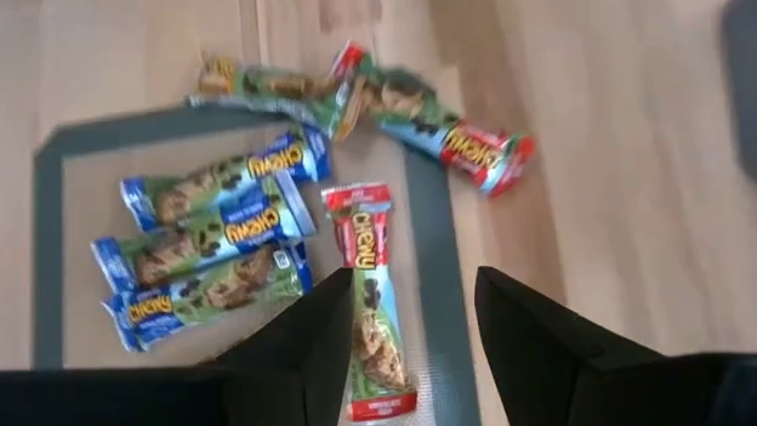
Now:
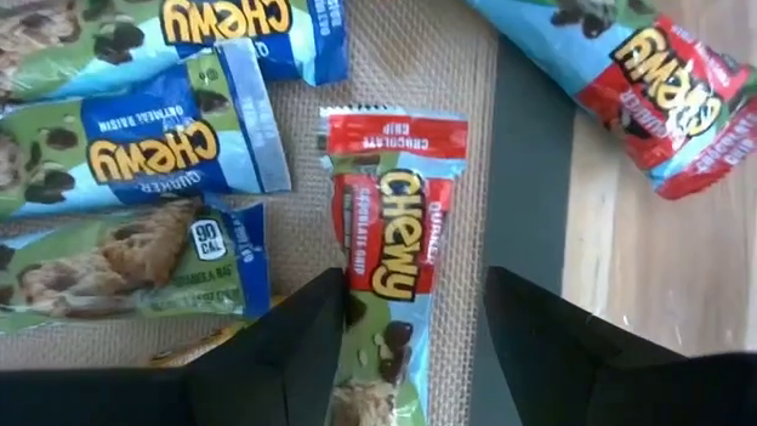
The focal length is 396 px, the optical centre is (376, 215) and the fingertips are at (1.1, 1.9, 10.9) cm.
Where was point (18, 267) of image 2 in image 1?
[202, 287]
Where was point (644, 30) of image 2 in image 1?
[453, 129]
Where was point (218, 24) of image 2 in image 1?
[272, 165]
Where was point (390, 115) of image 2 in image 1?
[353, 188]
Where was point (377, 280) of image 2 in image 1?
[357, 262]
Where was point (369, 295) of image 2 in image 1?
[355, 270]
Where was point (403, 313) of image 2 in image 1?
[372, 275]
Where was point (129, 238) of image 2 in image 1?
[247, 265]
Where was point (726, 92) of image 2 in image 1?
[499, 147]
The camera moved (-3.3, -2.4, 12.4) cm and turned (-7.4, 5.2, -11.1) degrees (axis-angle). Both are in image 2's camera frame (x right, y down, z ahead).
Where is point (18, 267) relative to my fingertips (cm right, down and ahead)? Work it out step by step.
In image 1: (202, 287)
Lens distortion: small
With the camera's turn undone = (202, 287) rotated by (7.4, -5.2, 11.1) degrees = (153, 198)
Shift in x = 153 - 18 = 135 px
Pixels from centre = 153 - 376 = -223 px
Depth = (focal length · move right - pixels from centre · move ahead) / shift = (396 · (-3.3) - (-223) · 12.4) / 135 = (-1306.8 - (-2765.2)) / 135 = 1458.4 / 135 = 10.8 cm
Right of the camera ≈ -9.9 cm
Down from the camera ≈ 1.5 cm
Offset = (right, down, depth) - fingertips = (-9.9, 1.5, 10.8) - (1.1, 1.9, 10.9) = (-11.0, -0.4, -0.1) cm
Is that point where the fingertips would close? no
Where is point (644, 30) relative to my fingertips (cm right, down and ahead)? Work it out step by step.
In image 1: (453, 129)
Lens distortion: small
With the camera's turn undone = (453, 129) rotated by (7.4, -5.2, 11.1) degrees = (439, 89)
Shift in x = 439 - 644 = -205 px
Pixels from centre = 439 - 376 = 63 px
Depth = (focal length · move right - pixels from centre · move ahead) / shift = (396 · (-3.3) - 63 · 12.4) / (-205) = (-1306.8 - 781.2) / (-205) = -2088 / (-205) = 10.2 cm
Right of the camera = (x - centre x) · depth / focal length = (644 - 376) · 10.2 / 396 = 6.9 cm
Down from the camera = (y - centre y) · depth / focal length = (30 - 215) · 10.2 / 396 = -4.8 cm
Offset = (right, down, depth) - fingertips = (6.9, -4.8, 10.2) - (1.1, 1.9, 10.9) = (5.8, -6.7, -0.7) cm
Is that point where the fingertips would close? no
